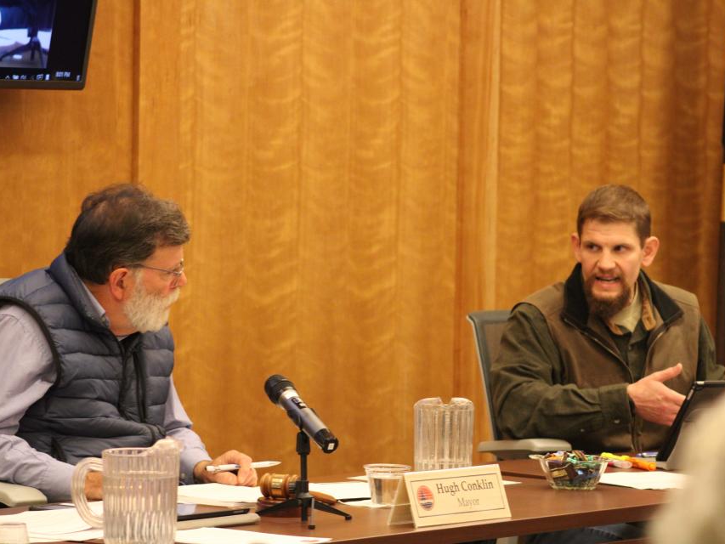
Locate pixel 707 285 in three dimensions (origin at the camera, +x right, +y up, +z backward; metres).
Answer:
(1.64, -0.06, -11.54)

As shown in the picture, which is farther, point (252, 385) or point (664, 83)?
point (664, 83)

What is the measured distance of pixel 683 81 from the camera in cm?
1139

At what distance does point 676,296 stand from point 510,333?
2.37 ft

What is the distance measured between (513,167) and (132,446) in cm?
461

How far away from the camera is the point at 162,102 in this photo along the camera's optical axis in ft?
27.7

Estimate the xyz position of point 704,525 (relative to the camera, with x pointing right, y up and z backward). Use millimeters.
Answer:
(176, -130, -1249)

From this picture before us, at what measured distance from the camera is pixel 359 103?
952 centimetres

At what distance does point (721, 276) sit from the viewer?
1114 centimetres

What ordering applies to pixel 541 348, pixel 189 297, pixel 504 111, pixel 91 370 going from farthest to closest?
pixel 504 111, pixel 189 297, pixel 541 348, pixel 91 370

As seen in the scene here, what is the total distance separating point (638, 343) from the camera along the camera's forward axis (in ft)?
24.1

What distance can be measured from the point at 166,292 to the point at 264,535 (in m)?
1.97

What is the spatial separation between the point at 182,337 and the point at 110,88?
0.99 metres

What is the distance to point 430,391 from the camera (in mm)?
9976

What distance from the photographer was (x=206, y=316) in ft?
28.9

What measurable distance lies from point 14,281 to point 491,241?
450 centimetres

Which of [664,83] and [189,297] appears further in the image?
[664,83]

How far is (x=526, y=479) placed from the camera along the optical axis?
5529mm

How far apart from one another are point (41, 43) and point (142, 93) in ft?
2.67

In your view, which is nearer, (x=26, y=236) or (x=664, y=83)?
(x=26, y=236)

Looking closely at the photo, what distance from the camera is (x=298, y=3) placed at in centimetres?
917

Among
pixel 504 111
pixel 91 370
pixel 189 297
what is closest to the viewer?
pixel 91 370

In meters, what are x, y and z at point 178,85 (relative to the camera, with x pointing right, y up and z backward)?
(-0.65, 0.65, -8.53)
